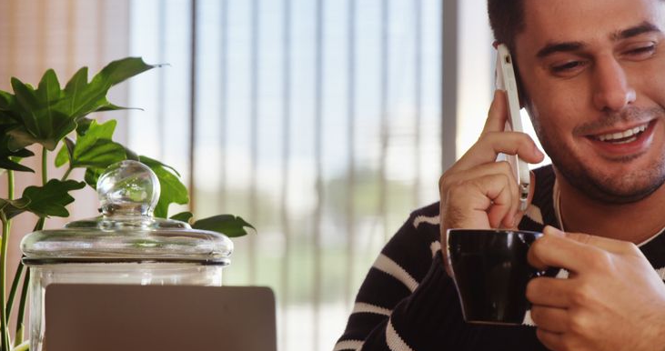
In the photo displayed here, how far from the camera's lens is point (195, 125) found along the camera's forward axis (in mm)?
3171

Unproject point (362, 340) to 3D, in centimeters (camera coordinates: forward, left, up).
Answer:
(134, -4, -22)

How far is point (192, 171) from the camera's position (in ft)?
10.4

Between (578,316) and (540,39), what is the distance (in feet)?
1.79

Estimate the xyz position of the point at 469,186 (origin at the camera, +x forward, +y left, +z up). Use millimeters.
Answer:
(1162, -158, -13)

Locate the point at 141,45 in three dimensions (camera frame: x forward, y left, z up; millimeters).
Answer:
(3212, 597, 406)

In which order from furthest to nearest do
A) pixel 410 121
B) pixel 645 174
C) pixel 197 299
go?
pixel 410 121
pixel 645 174
pixel 197 299

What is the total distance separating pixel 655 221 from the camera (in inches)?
50.0

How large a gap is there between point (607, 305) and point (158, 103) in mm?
2525

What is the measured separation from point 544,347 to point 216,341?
607mm

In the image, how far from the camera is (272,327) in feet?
2.42

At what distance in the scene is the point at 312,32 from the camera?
309 cm

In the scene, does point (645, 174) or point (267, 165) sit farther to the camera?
point (267, 165)

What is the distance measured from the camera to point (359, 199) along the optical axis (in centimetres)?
302

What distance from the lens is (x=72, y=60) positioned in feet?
10.5

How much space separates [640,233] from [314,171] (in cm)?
185

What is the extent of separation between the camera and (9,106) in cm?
116

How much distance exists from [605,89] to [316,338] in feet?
6.46

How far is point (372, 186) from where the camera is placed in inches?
118

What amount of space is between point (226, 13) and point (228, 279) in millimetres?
826

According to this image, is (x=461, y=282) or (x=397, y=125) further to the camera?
(x=397, y=125)

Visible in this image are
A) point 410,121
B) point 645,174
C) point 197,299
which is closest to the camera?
point 197,299

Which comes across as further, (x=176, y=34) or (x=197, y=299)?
(x=176, y=34)
